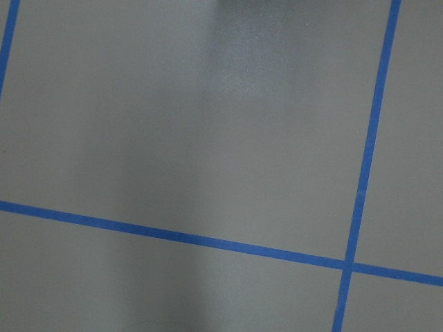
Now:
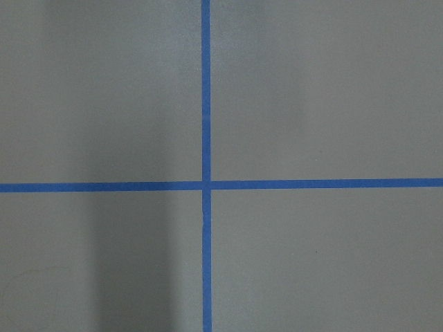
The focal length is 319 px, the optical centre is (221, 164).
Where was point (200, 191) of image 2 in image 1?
[340, 271]
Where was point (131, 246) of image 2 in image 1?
[258, 315]
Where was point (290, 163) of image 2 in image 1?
[440, 258]
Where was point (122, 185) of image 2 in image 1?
[259, 250]
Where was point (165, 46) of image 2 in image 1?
[331, 110]
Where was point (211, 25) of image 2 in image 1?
[385, 95]
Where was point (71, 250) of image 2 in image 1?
[195, 308]
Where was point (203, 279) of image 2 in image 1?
out of view
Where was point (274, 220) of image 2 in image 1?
[411, 315]
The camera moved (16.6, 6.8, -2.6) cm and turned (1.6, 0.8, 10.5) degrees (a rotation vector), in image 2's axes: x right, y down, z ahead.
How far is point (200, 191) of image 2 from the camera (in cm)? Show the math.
In image 1: (340, 271)
Lens distortion: small
Without the rotation = (340, 271) rotated by (-1.6, -0.8, -10.5) degrees = (354, 257)
Shift in x = 354 - 200 = 154 px
Pixels from centre = 354 - 221 = 133 px
Depth = (focal length × move right - pixels from centre × move ahead) / shift = (319 × 16.6 - 133 × (-2.6)) / 154 = (5295.4 - (-345.8)) / 154 = 5641.2 / 154 = 36.6 cm
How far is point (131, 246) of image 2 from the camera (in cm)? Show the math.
In image 1: (258, 315)
Lens distortion: small
Without the rotation = (258, 315) rotated by (-1.6, -0.8, -10.5) degrees = (282, 317)
Shift in x = 282 - 131 = 151 px
Pixels from centre = 282 - 221 = 61 px
Depth = (focal length × move right - pixels from centre × move ahead) / shift = (319 × 16.6 - 61 × (-2.6)) / 151 = (5295.4 - (-158.6)) / 151 = 5454 / 151 = 36.1 cm
